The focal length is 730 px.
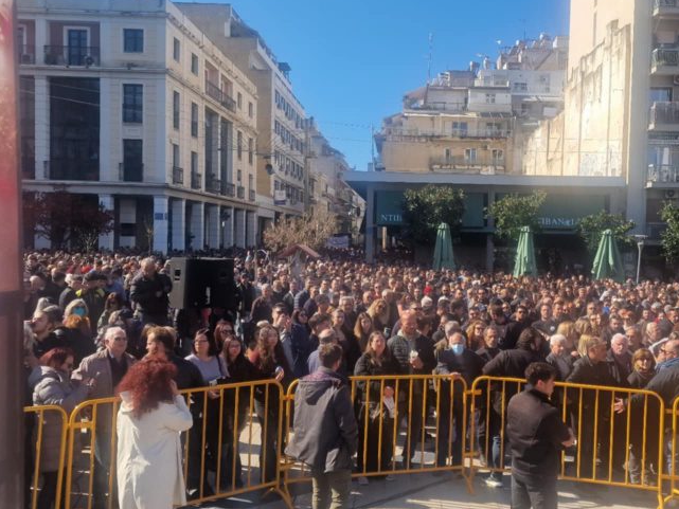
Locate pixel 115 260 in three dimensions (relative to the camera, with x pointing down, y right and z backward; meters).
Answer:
(0.18, -6.34, -21.60)

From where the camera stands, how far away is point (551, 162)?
159 feet

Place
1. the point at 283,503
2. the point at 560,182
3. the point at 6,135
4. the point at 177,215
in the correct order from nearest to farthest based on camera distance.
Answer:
the point at 6,135 → the point at 283,503 → the point at 560,182 → the point at 177,215

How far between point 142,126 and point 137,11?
20.1 ft

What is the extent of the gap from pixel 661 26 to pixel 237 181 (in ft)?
112

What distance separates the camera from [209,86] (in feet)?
163

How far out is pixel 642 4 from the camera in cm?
3399

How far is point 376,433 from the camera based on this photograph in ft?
24.2

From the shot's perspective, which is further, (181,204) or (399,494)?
(181,204)

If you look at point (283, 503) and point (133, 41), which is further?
point (133, 41)

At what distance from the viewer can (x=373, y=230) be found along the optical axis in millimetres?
37865

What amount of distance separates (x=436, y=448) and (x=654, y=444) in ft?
7.05

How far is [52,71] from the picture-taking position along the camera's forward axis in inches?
1606

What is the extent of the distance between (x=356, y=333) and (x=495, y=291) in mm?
7715

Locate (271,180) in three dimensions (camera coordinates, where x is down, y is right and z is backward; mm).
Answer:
(-7132, -6411, -71341)

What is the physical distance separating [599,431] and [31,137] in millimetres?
39982

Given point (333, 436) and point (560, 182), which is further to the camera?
point (560, 182)

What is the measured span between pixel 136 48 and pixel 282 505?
126 ft

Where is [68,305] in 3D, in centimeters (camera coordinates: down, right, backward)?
(66, -349, -983)

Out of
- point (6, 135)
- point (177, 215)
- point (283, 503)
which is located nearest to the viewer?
point (6, 135)

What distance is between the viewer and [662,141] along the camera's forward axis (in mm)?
34405

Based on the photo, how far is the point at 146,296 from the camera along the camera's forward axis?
11330 mm

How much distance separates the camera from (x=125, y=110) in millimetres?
41757
